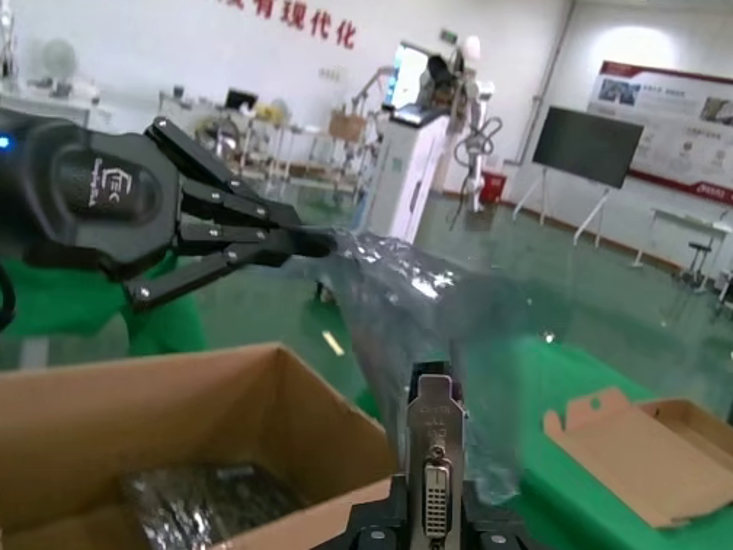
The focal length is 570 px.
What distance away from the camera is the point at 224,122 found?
5779 millimetres

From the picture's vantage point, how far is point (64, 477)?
519mm

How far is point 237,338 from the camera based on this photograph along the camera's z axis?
2619 millimetres

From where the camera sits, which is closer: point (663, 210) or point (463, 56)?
point (463, 56)

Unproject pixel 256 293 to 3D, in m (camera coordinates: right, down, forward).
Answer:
(-0.594, 0.100, 3.151)

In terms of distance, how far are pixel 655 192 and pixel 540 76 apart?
2475mm

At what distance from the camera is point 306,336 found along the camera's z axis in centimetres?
279.1

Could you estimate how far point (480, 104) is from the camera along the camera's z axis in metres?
3.03

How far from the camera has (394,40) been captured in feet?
22.89

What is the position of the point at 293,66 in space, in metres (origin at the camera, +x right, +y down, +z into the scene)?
(-0.809, -2.321, 6.431)

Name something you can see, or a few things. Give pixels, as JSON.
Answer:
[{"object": "bag", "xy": [406, 296]}]

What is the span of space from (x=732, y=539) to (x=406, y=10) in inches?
279.62

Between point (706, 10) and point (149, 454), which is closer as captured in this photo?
point (149, 454)

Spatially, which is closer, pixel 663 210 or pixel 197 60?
pixel 197 60

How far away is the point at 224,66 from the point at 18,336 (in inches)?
212.56

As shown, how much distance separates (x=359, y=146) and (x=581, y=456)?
5.25 metres

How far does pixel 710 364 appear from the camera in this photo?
3.95m

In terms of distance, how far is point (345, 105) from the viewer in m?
6.90
